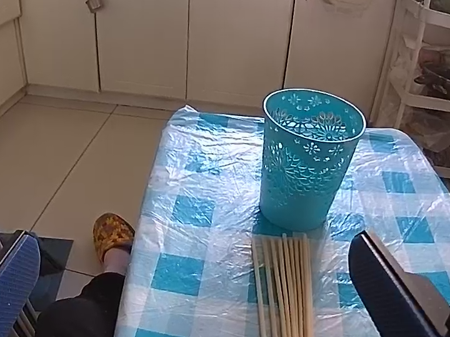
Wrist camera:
Would you need to add to the white rack @ x=418, y=9's x-coordinate to reach the centre's x? Return JSON.
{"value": "no"}
A person stands in front of the camera, facing it. Which of their hands, left or right, is farther from the white rack @ x=418, y=9? Return JSON.
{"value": "right"}
Would taping a card over the left half of the image leave the teal perforated utensil basket @ x=310, y=146 mostly uncovered? Return JSON.
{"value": "yes"}
